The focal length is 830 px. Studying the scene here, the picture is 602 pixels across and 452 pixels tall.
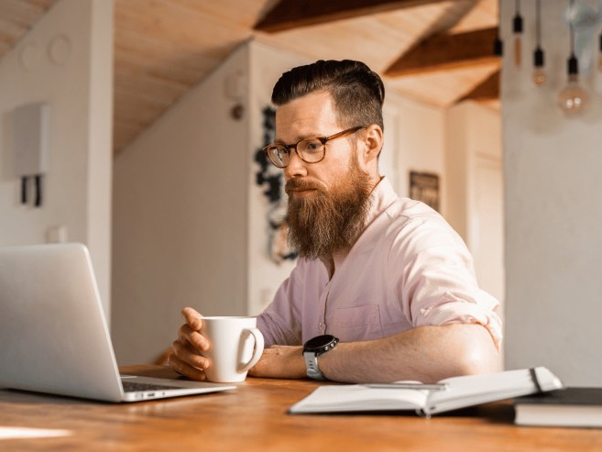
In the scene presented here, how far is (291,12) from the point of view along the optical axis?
4.85m

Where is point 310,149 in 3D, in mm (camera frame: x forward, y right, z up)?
(1869, 21, 171)

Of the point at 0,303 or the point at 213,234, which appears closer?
the point at 0,303

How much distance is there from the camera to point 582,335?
148 inches

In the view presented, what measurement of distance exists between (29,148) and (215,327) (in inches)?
111

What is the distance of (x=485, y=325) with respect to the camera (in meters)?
1.48

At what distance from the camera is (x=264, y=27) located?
4967 mm

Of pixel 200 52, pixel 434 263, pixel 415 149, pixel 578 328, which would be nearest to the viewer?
pixel 434 263

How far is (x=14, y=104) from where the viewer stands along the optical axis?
4.14 metres

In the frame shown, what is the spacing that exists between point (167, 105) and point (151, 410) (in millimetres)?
4460

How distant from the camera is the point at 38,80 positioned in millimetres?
4060

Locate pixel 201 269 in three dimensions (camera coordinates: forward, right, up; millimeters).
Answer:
(5222, -629, -271)

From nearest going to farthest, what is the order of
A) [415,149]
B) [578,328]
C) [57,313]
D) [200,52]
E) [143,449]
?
[143,449] < [57,313] < [578,328] < [200,52] < [415,149]

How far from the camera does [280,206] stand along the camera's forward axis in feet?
16.8

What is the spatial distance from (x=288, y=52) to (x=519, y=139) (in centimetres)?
187

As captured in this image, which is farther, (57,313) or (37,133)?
(37,133)

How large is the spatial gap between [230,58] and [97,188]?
1662mm

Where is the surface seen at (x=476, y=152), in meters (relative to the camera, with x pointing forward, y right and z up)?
(7.03, 1.48, 0.62)

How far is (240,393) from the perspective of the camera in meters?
1.31

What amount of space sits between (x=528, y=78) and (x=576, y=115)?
33 centimetres

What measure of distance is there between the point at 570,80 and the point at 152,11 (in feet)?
7.26

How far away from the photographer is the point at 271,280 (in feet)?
16.7

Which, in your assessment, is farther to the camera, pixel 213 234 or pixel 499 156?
pixel 499 156
